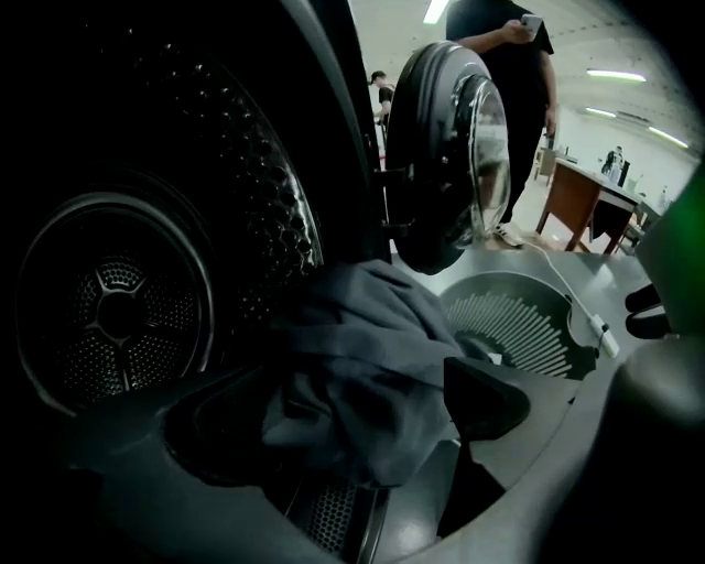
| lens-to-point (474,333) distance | 44.2cm |
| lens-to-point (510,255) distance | 66.4cm |
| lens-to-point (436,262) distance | 28.6cm |
